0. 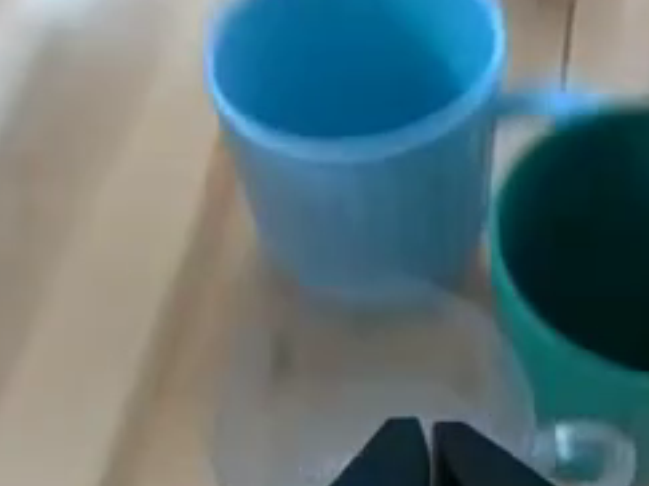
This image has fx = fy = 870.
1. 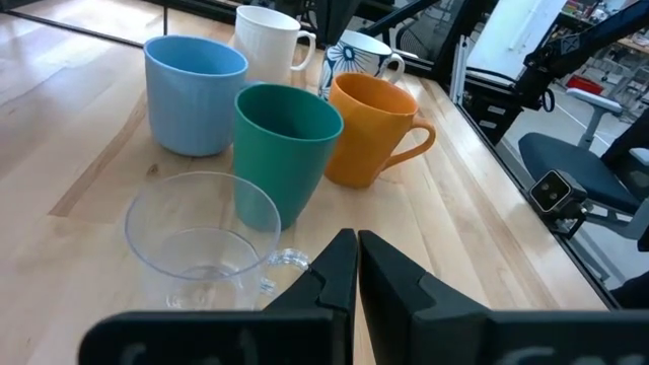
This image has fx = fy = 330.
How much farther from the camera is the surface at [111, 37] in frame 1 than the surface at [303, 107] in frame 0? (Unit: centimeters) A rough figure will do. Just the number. 11
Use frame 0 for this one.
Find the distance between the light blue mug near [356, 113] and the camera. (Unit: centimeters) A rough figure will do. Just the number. 35
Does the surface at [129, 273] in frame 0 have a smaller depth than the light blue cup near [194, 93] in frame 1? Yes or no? no
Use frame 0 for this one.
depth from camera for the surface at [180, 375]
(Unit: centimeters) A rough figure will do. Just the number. 31
